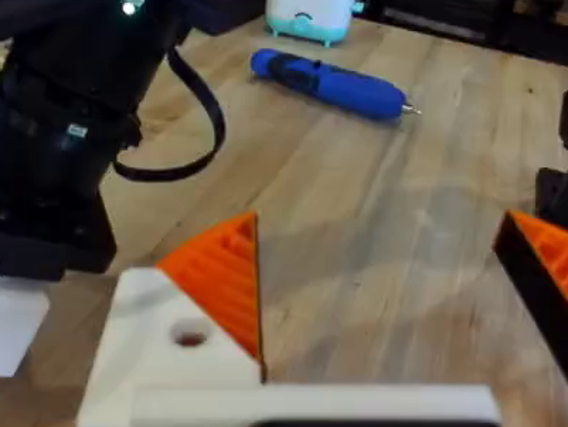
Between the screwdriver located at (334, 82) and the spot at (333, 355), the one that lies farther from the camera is the screwdriver located at (334, 82).
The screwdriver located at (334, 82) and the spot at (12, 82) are 465 mm apart.
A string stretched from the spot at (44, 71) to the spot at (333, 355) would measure 249 mm.
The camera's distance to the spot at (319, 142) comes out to 570 mm.
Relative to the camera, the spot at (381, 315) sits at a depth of 382 mm.
